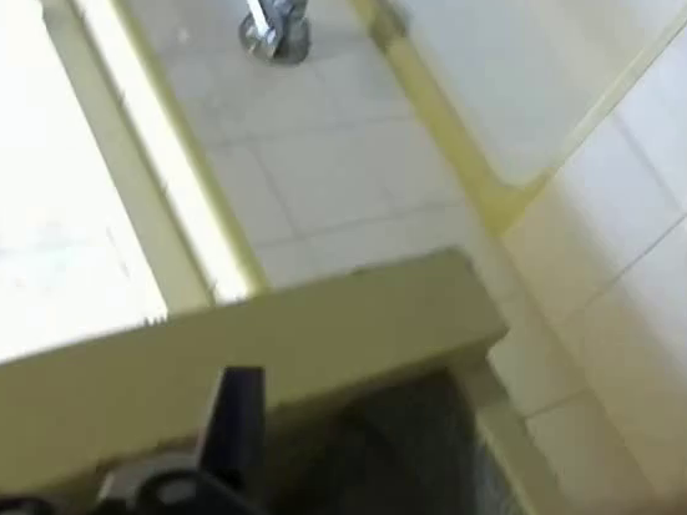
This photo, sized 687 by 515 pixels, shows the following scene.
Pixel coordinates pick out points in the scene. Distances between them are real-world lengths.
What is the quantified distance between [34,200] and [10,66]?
0.134 meters

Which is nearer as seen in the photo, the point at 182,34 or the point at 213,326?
the point at 213,326

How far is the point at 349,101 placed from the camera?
0.991 metres

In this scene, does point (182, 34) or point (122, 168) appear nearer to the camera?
point (122, 168)

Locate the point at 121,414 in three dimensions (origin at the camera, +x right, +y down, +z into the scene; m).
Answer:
(-0.074, 0.052, 0.302)

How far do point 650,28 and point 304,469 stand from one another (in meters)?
0.659

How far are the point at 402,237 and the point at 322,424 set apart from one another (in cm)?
46.5

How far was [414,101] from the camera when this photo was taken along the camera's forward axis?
1.029m

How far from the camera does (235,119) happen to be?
0.912 m

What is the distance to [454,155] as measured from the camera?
39.32 inches

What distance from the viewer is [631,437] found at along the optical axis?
807 millimetres

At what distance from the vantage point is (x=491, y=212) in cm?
93.8

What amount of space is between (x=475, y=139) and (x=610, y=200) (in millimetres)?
259

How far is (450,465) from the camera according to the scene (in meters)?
0.411

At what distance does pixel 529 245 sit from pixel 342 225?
179 millimetres

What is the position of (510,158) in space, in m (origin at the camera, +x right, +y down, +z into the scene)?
(0.177, -0.104, 0.981)

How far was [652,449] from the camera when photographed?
79.1 cm

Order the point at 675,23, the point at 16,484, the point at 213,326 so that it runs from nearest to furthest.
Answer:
1. the point at 16,484
2. the point at 213,326
3. the point at 675,23

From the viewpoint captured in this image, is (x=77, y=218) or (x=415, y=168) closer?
(x=77, y=218)

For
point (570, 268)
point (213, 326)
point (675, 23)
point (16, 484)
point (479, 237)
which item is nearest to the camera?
point (16, 484)

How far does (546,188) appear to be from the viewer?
0.839m

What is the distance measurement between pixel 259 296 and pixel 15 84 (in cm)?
51.5

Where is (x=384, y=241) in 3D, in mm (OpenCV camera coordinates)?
(40, -15, 894)
